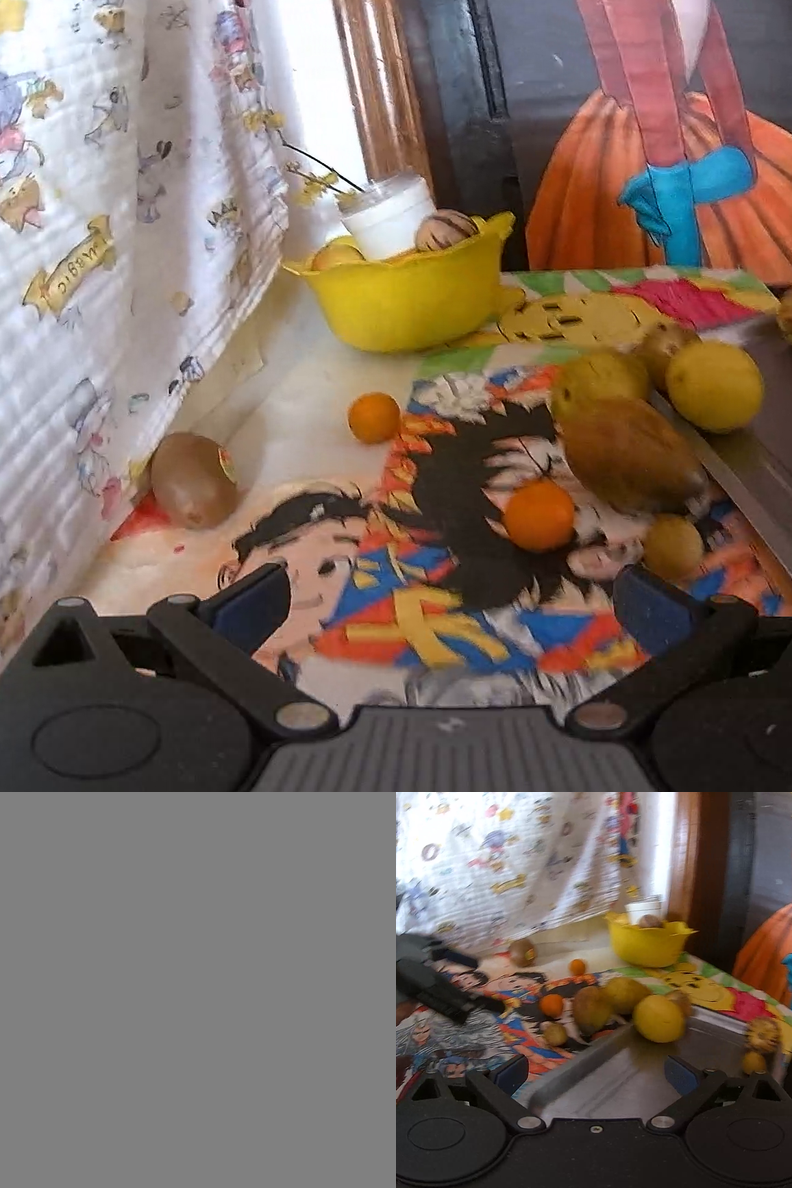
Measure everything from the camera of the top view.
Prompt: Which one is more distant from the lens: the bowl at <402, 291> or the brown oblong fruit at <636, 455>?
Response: The bowl

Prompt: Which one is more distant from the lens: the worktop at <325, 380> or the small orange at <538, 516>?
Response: The worktop

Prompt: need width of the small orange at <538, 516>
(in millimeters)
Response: Approximately 33 millimeters

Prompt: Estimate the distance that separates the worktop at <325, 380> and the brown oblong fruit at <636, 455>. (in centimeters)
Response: Approximately 30.2 centimeters

